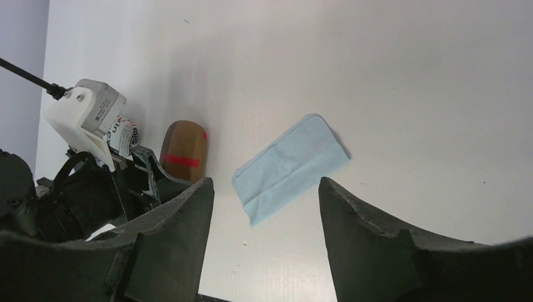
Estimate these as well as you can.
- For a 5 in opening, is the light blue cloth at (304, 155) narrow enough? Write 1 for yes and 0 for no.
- 1
